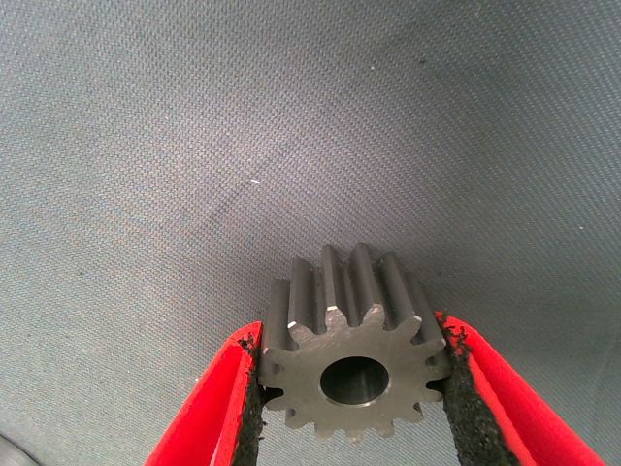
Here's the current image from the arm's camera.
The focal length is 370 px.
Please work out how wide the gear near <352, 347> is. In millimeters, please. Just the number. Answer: 37
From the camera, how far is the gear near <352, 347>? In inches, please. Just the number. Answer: 3
